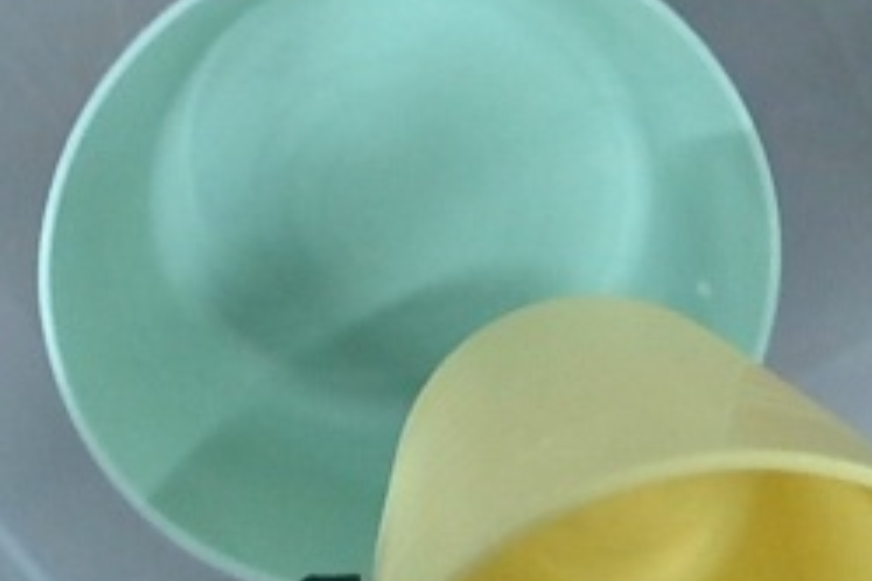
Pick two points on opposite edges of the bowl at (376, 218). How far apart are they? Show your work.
Actual size ≈ 12.7 cm
Opposite edges: (63, 397), (705, 45)
Apparent size = √((705 - 63)² + (397 - 45)²) = 732 px
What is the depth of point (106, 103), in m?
0.235
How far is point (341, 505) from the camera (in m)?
0.262
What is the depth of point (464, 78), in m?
0.258
